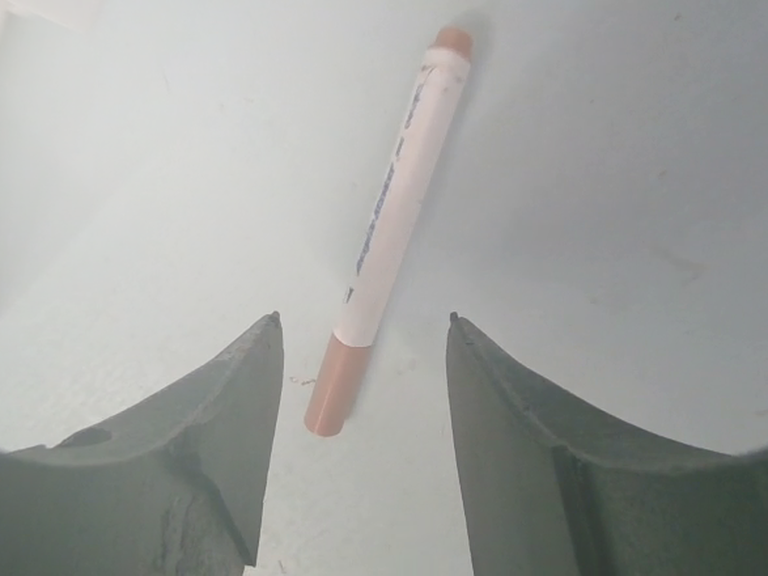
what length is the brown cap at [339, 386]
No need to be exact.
0.03 metres
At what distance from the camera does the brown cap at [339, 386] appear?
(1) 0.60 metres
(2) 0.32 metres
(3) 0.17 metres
3
